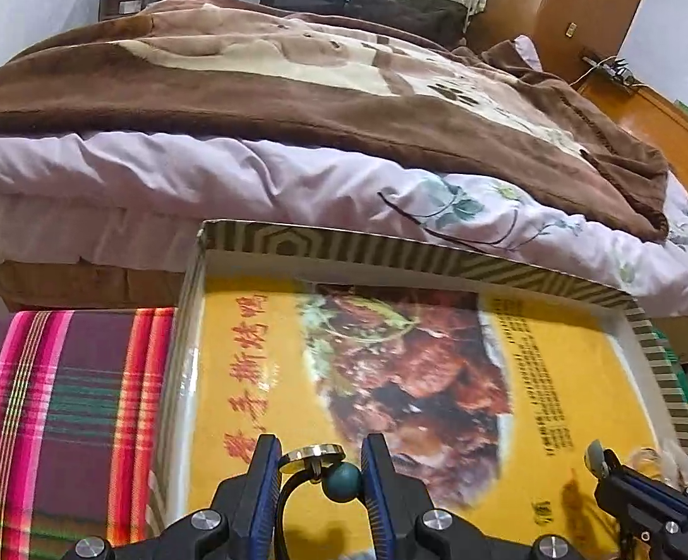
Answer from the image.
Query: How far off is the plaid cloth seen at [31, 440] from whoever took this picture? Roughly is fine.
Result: Roughly 12 cm
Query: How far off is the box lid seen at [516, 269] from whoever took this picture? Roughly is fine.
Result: Roughly 24 cm
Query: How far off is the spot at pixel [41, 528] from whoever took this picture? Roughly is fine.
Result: Roughly 10 cm
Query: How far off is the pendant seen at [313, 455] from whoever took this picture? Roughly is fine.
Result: Roughly 11 cm
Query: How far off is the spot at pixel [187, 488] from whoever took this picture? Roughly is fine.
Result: Roughly 13 cm
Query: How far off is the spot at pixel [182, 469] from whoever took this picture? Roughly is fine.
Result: Roughly 13 cm
